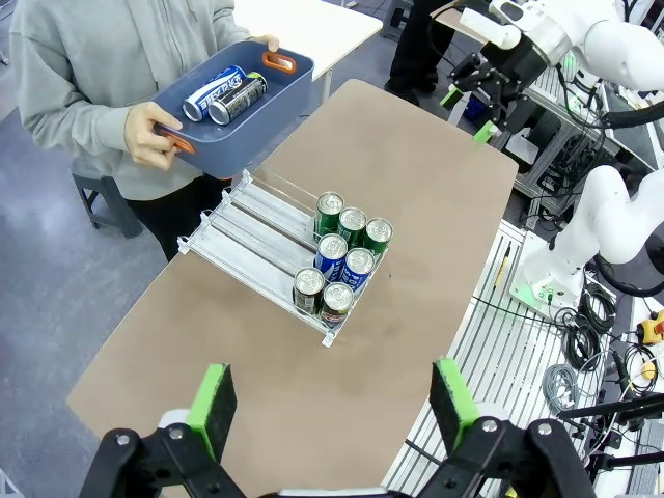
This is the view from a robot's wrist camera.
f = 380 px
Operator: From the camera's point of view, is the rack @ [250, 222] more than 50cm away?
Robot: Yes
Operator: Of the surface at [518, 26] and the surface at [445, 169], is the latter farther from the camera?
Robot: Yes
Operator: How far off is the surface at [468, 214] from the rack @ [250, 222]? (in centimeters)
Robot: 53.6
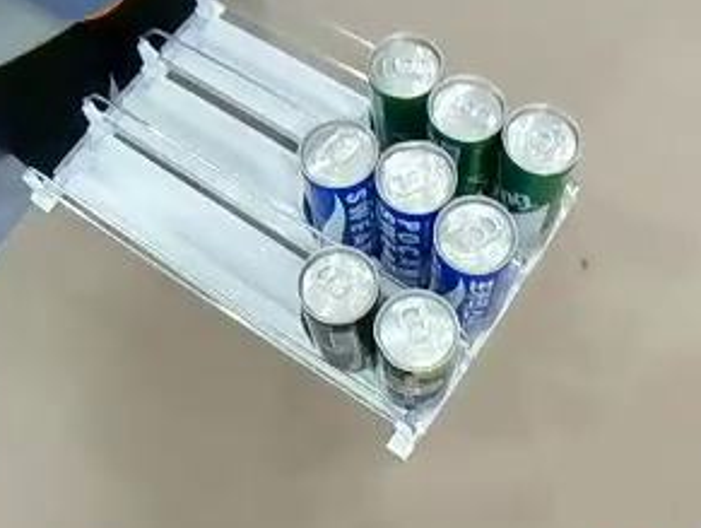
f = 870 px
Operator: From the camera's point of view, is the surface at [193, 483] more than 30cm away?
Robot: Yes
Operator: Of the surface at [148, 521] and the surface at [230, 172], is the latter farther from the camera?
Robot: Yes
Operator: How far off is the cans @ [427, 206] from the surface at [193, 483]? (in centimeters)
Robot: 27.0
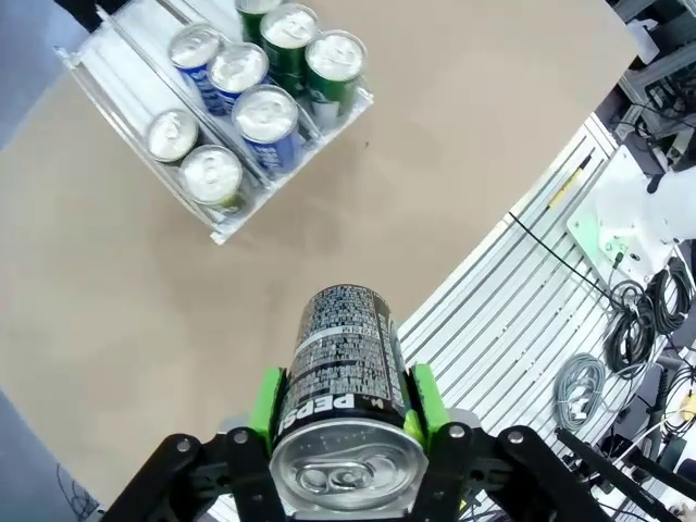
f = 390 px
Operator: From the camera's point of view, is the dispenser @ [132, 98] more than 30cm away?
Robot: Yes
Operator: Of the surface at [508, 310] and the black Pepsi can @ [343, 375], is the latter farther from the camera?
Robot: No
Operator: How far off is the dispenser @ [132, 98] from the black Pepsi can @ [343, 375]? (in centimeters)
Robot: 47.8
